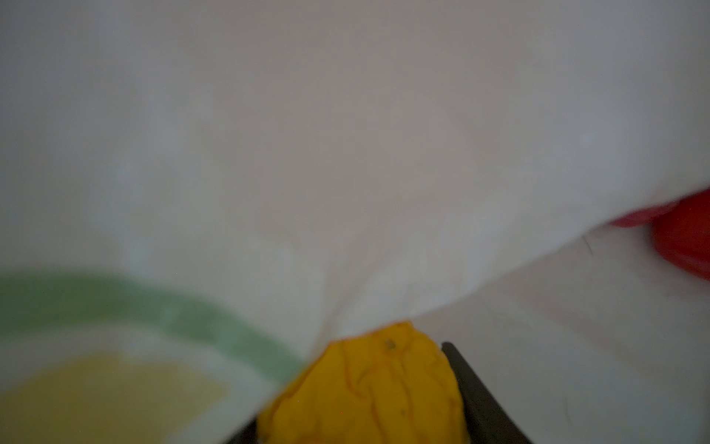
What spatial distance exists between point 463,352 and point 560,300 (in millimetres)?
54

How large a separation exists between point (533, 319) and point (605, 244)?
0.051m

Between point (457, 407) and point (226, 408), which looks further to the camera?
point (226, 408)

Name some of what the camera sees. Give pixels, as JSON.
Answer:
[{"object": "yellow fruit", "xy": [368, 387]}]

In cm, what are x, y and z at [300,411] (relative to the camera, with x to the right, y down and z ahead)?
(-1.6, 4.8, 6.5)

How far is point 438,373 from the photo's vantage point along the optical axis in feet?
0.240

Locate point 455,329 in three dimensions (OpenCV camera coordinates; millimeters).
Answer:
(49, 57, 134)

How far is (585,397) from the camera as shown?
11.4 centimetres

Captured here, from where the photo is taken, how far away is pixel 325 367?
0.071 m

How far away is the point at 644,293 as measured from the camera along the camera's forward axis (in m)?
0.117

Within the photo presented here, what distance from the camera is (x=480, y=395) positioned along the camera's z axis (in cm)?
6.8

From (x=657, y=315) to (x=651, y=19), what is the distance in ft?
0.521

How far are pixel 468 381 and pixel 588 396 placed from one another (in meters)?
0.090

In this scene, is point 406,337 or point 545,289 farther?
point 545,289

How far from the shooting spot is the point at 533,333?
125 mm

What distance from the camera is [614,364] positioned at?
0.114 meters

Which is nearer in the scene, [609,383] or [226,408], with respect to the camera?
[609,383]

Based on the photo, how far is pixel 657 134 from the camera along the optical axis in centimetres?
13.1
